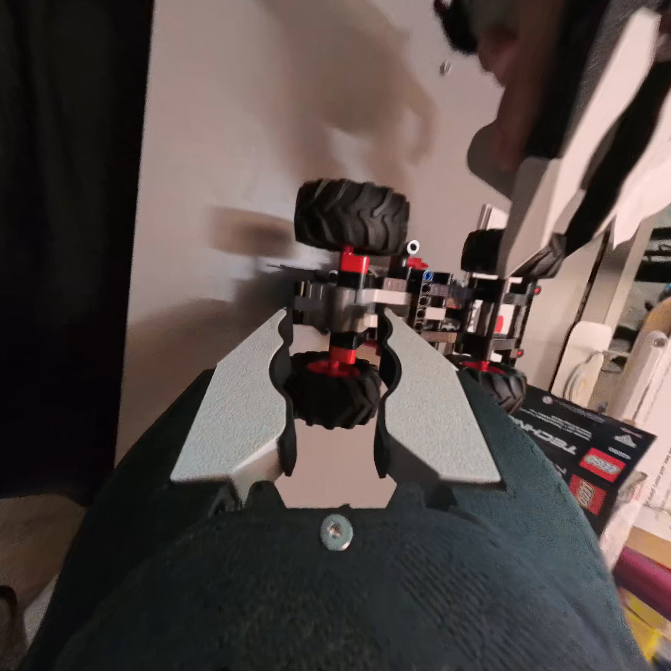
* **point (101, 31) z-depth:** 14 centimetres
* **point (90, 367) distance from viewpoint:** 18 centimetres
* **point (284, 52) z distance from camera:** 18 centimetres
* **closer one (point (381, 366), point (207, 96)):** point (381, 366)
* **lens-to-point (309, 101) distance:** 19 centimetres
